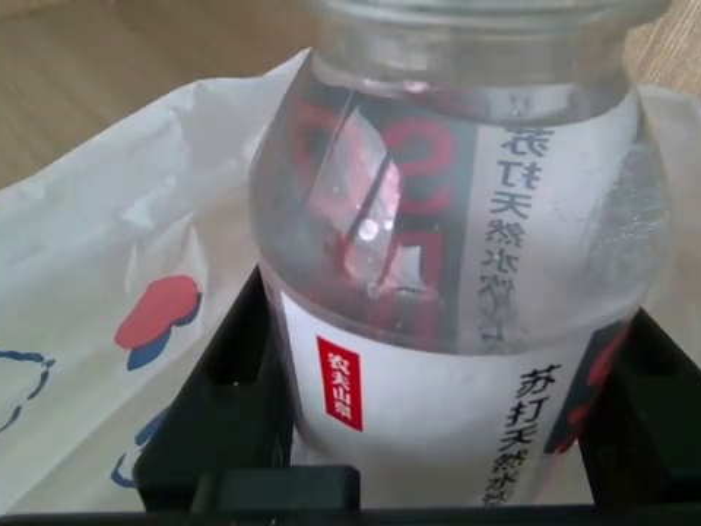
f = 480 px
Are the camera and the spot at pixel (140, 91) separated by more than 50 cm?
No
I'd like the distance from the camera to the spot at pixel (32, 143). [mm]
About 308 mm from the camera.
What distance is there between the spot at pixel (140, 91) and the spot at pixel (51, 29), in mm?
It's about 131 mm.
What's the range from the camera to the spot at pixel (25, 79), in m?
Estimated at 0.353 m.
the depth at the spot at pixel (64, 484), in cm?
I'd estimate 13.6 cm.
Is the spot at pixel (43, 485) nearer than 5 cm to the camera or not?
No
